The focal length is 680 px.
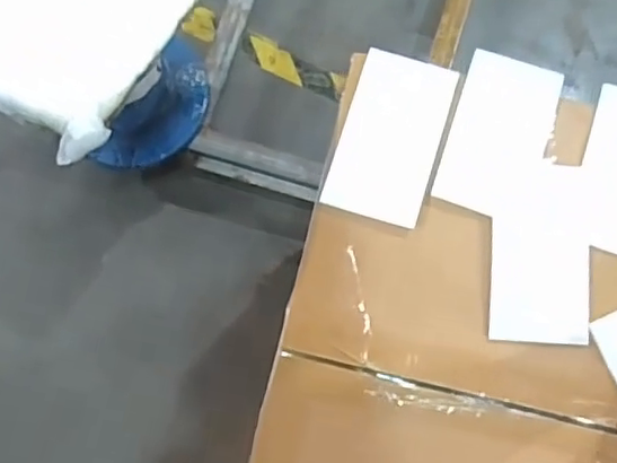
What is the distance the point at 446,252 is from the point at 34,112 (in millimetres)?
474

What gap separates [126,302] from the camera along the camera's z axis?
1.123 meters

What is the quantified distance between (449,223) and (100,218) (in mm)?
751

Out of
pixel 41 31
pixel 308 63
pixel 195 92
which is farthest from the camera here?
pixel 308 63

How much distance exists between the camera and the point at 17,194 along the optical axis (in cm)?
115.9

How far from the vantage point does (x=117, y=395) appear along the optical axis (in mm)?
1086

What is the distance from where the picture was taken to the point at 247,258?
1.158m

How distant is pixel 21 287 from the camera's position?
1131mm

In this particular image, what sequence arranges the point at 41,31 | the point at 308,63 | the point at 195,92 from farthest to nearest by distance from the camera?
the point at 308,63 > the point at 195,92 > the point at 41,31

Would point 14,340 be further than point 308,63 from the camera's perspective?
No

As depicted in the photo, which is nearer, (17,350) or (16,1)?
(16,1)

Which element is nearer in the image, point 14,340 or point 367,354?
point 367,354

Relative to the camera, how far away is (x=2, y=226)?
1153 mm

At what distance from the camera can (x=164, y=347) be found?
1.120 meters

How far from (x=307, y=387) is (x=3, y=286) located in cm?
78.6

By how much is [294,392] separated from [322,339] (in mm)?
45

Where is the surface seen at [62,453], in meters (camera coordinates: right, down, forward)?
(-0.368, 0.332, 1.035)

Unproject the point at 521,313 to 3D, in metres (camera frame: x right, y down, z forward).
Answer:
(0.169, 0.065, 0.534)

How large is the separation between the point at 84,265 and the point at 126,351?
158 millimetres

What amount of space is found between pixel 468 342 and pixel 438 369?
3.2cm

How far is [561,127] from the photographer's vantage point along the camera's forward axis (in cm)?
56.4

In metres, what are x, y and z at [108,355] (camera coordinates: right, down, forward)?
(-0.319, 0.197, 1.101)

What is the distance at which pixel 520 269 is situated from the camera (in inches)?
21.21
